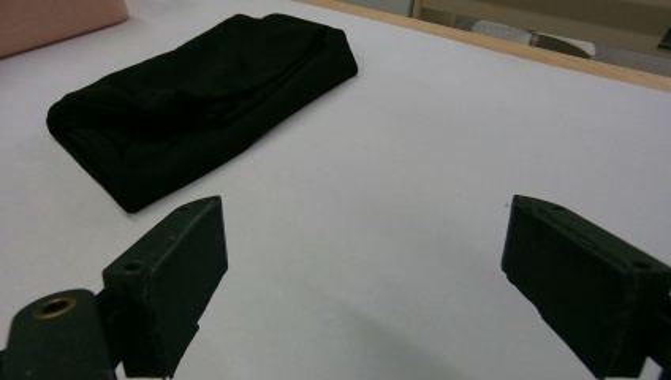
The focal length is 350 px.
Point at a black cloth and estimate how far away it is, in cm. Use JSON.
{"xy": [152, 125], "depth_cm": 21.3}
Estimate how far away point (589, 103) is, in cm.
27.5
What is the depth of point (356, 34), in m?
0.374
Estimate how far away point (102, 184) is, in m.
0.202
